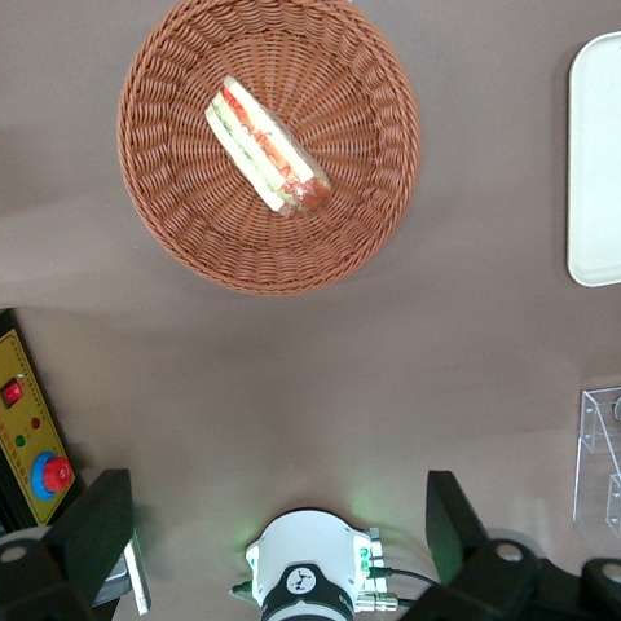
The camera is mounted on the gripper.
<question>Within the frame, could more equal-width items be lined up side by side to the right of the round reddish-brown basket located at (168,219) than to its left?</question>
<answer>Yes</answer>
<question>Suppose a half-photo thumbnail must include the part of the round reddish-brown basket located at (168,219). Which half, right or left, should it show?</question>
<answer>Left</answer>
